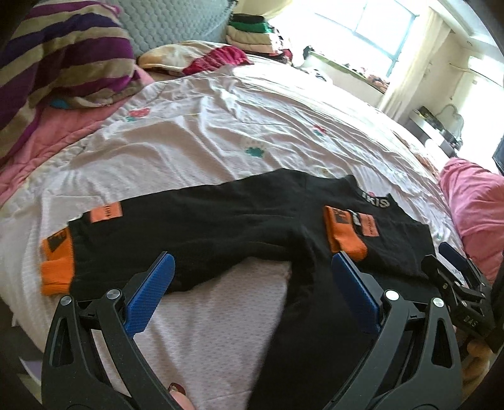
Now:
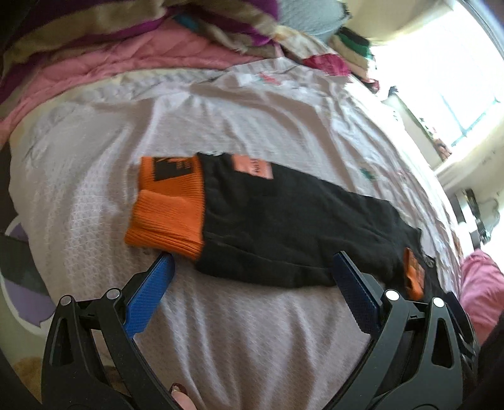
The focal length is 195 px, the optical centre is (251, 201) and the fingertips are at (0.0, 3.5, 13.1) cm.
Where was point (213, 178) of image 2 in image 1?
[78, 236]
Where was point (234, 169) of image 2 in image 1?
[91, 222]
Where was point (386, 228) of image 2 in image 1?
[276, 201]
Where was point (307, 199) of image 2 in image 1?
[154, 216]
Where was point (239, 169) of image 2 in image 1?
[94, 220]
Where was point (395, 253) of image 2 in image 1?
[287, 225]
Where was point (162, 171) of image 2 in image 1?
[53, 245]
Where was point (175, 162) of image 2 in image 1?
[57, 236]
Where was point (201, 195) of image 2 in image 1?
[71, 251]
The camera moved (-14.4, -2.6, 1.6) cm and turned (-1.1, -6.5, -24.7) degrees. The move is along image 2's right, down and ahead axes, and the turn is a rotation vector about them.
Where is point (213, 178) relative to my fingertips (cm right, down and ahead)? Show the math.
Same point in image 1: (78, 236)
Lens distortion: too large to triangulate
Depth by eye ≈ 15.5 cm
Right of the camera = (x - centre x) · depth / focal length = (213 - 251) · 15.5 / 195 = -3.0 cm
Down from the camera = (y - centre y) · depth / focal length = (178 - 201) · 15.5 / 195 = -1.8 cm
From the fingertips = (right, down, depth) - fingertips = (-3.0, -1.8, 15.5) - (0.0, 3.5, 13.1) = (-3.0, -5.3, 2.4) cm
Between the fingers? no
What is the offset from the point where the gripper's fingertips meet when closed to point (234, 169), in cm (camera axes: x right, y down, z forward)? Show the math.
Same point in image 1: (91, 222)
Lens distortion: too large to triangulate
Depth by eye ≈ 17.1 cm
Right of the camera = (x - centre x) · depth / focal length = (234 - 251) · 17.1 / 195 = -1.5 cm
Down from the camera = (y - centre y) · depth / focal length = (169 - 201) · 17.1 / 195 = -2.8 cm
From the fingertips = (right, down, depth) - fingertips = (-1.5, -2.8, 17.1) - (0.0, 3.5, 13.1) = (-1.5, -6.3, 4.0) cm
Between the fingers? no
